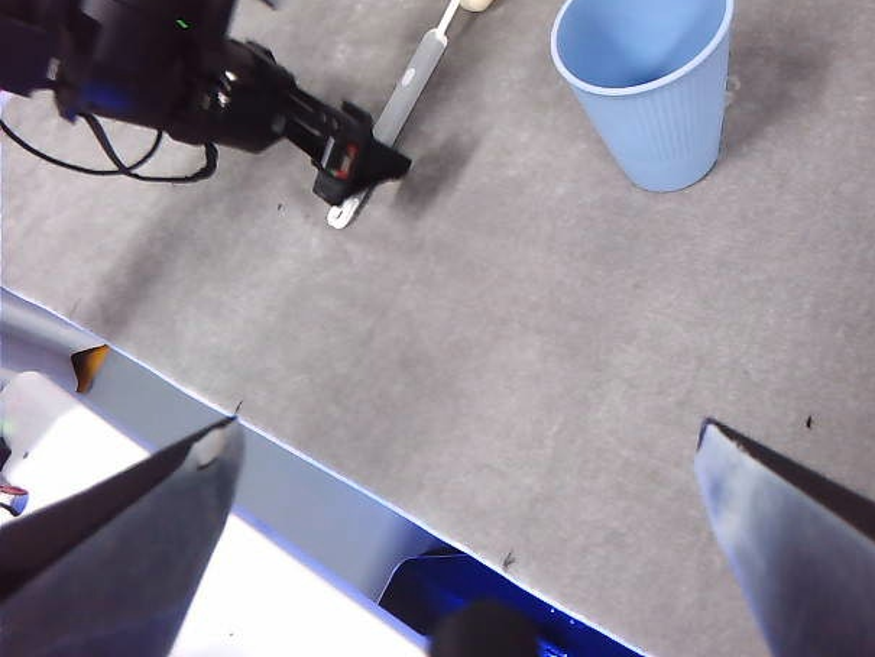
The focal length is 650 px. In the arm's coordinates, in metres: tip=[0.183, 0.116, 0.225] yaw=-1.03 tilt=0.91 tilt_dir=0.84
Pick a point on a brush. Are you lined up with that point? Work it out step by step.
Brush: at (414, 86)
Going straight down, the gripper lands at: (630, 562)
Offset right in the picture ≈ -0.119 m
Offset up in the picture ≈ 0.329 m
Picture right, in the arm's axes = (cos(yaw), sin(yaw)) = (cos(-1.03), sin(-1.03)) = (0.515, -0.857)
Picture up, in the arm's axes = (-sin(yaw), cos(yaw)) = (0.857, 0.515)
Move = offset right × picture right + offset up × picture up = -0.119 × (0.515, -0.857) + 0.329 × (0.857, 0.515) = (0.221, 0.271) m
Target = tip + move = (0.183, 0.116) + (0.221, 0.271) = (0.404, 0.387) m
Length of the move = √(0.221² + 0.271²) = 0.350 m
Lined up (within 0.02 m)? 0.350 ≥ 0.02, so no
